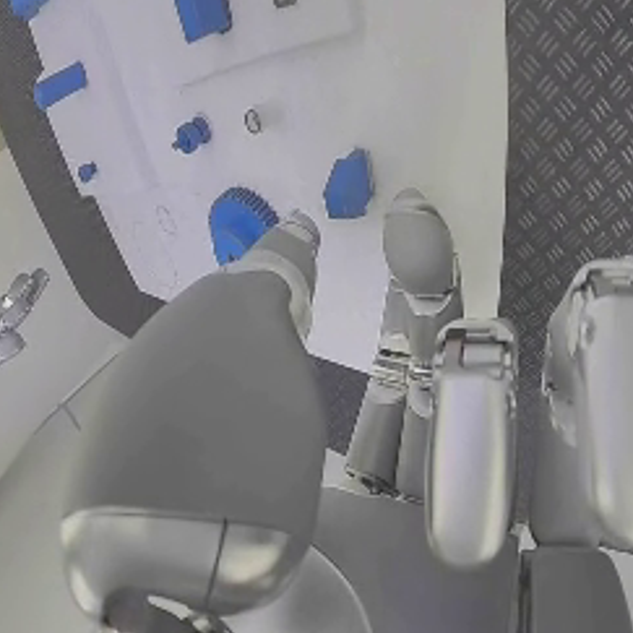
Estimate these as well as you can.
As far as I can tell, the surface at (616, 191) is 3.8 inches from the camera.
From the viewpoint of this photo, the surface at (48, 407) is 49.7 inches away.
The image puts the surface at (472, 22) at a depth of 3.5 inches.
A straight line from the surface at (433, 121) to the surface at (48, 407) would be 66.8 inches long.
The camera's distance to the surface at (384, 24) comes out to 4.1 inches.
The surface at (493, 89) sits 3.9 inches from the camera.
